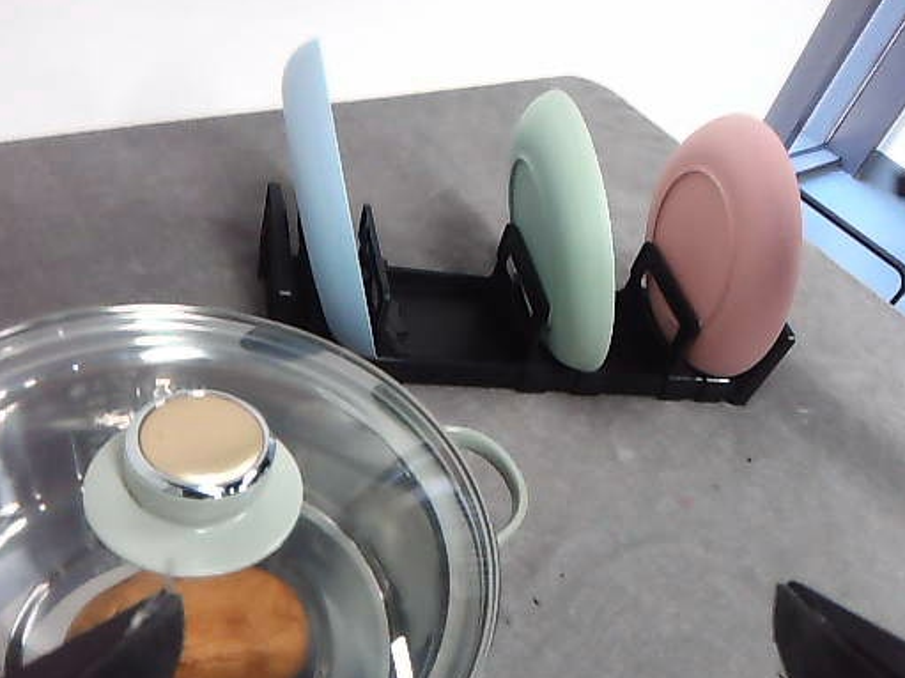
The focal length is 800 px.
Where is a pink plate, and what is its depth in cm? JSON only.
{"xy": [725, 216], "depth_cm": 56.9}
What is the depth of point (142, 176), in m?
0.653
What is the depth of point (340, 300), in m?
0.472
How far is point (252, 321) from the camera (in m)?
0.380
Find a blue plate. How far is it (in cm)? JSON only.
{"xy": [312, 137], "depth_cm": 43.3}
